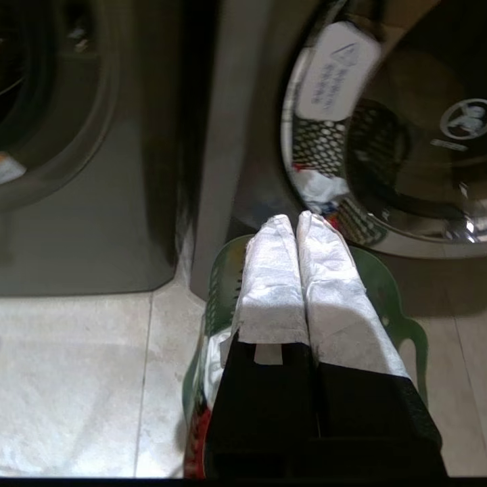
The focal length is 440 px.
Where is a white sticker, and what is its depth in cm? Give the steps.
Position in the image: (335, 70)
Edge pixels: (313, 119), (358, 29)
Apparent size = sqrt((358 - 313)^2 + (119 - 29)^2) = 101 px
Real size ≈ 9.6 cm
Depth = focal length * real size / apparent size = 440 * 9.6 / 101 = 41.8 cm
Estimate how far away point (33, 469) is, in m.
0.699
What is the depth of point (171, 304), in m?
0.888
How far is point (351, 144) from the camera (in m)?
0.474
